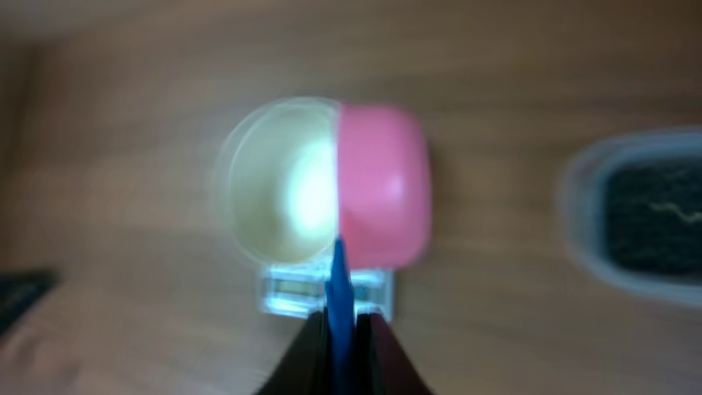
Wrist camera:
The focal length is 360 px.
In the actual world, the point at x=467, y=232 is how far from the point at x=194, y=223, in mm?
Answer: 382 millimetres
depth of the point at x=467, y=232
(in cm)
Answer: 38.0 centimetres
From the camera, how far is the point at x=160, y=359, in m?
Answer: 0.514 metres
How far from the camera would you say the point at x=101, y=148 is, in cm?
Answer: 62.9 centimetres
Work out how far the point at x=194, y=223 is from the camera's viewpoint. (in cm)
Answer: 52.4 centimetres
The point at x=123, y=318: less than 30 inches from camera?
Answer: Yes
